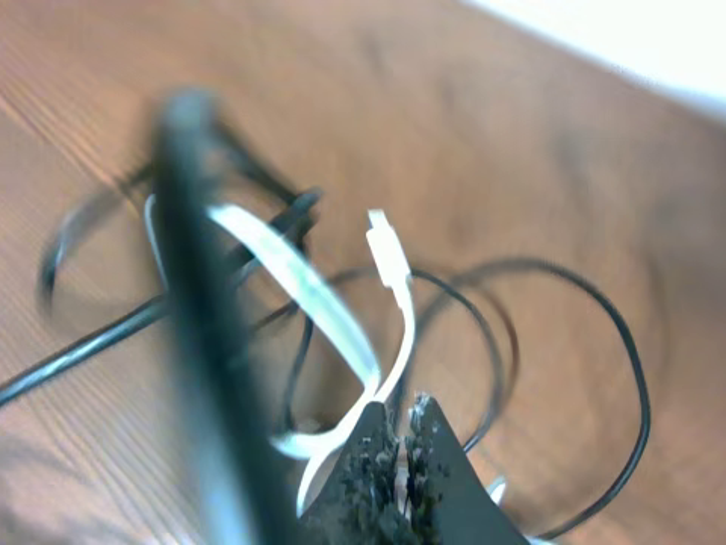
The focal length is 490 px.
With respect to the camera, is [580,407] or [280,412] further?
[280,412]

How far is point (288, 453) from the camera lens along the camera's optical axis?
37.0 cm

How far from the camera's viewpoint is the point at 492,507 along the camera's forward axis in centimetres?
5.8

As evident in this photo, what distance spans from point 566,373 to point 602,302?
0.06 meters

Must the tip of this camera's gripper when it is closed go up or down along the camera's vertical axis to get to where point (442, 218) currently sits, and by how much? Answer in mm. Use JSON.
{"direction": "up", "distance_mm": 78}

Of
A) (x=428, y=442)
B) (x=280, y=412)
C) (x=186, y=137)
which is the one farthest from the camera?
(x=186, y=137)

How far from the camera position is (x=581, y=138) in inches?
15.68

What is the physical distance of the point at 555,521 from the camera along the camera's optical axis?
32.8 cm

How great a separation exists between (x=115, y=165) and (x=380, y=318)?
0.29 meters

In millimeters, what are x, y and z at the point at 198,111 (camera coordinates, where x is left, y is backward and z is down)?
(153, -467, -151)

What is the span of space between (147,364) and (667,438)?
1.305ft

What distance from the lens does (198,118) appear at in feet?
1.52

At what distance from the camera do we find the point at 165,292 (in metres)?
0.42

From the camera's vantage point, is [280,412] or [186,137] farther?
[186,137]

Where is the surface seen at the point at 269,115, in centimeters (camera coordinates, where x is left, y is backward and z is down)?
(8.5, -45.4, -14.4)

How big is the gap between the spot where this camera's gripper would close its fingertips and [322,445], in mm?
289

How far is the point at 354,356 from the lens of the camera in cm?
38.1

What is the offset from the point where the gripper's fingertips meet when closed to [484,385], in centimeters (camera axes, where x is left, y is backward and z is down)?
(-8.6, -26.5, 4.9)

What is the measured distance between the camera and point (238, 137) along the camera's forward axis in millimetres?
453

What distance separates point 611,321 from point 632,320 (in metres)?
0.01

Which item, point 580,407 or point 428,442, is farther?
point 580,407

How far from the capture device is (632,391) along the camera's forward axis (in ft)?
1.12

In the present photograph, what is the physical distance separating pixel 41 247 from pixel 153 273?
0.12 m

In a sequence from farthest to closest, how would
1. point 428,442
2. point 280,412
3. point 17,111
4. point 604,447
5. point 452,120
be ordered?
point 17,111, point 452,120, point 280,412, point 604,447, point 428,442

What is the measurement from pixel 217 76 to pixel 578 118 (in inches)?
13.19

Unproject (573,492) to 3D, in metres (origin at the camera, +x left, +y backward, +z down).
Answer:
(-0.146, -0.330, 0.152)

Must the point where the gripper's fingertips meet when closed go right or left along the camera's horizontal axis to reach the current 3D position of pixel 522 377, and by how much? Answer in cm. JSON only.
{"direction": "right", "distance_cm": 11.3}
